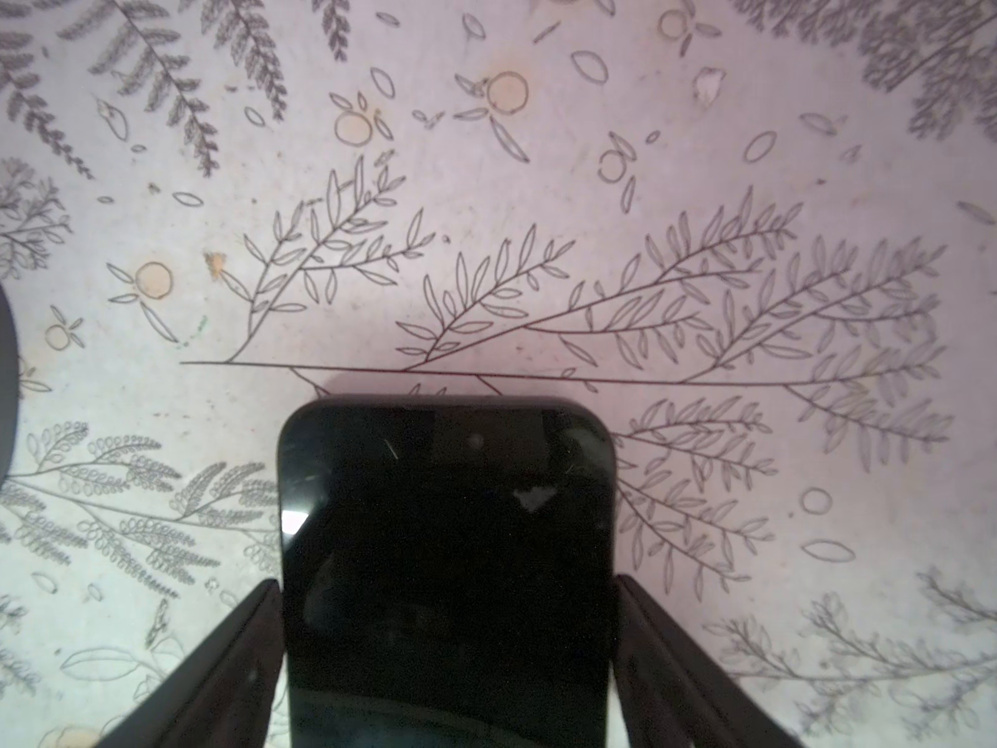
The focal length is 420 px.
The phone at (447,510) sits 0.024 metres from the gripper's fingertips.
